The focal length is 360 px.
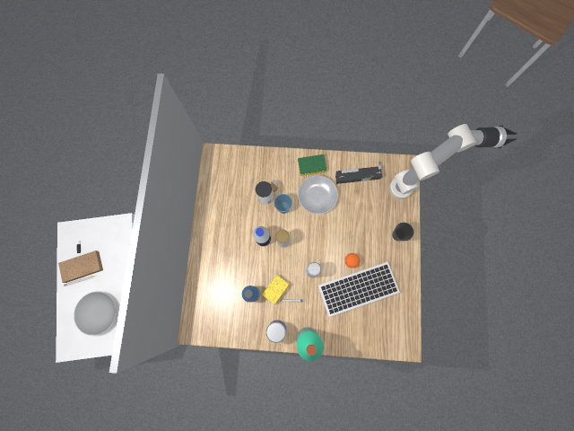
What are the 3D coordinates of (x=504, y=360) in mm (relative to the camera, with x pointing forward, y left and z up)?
(2150, -1286, -857)

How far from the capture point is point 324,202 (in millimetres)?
1537

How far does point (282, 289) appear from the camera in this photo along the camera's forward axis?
1427mm

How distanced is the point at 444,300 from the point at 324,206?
47.52 inches

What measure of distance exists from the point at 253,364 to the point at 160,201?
4.541ft

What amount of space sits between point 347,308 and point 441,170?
4.664 ft

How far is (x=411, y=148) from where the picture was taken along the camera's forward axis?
244.7 cm

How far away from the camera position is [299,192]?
152.3 centimetres

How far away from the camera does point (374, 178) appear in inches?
60.41

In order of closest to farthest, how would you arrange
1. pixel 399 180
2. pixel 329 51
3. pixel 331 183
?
1. pixel 399 180
2. pixel 331 183
3. pixel 329 51

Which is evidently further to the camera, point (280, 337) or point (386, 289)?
point (386, 289)

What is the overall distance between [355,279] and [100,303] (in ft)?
3.369

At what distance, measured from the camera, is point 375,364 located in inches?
85.00

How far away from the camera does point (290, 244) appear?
1.505 m

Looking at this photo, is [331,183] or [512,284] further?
[512,284]

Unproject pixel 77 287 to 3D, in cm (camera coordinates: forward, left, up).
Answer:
(148.0, 85.3, -29.4)

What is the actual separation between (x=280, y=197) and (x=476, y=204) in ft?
5.001

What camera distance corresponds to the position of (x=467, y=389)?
2120 millimetres

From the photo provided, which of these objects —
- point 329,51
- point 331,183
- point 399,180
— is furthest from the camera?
point 329,51

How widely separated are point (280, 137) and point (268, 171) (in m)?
0.969

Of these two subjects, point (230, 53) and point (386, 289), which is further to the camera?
point (230, 53)

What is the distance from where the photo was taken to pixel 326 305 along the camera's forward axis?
1436mm

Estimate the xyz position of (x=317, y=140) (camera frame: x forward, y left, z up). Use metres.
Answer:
(2.472, -0.210, 0.509)
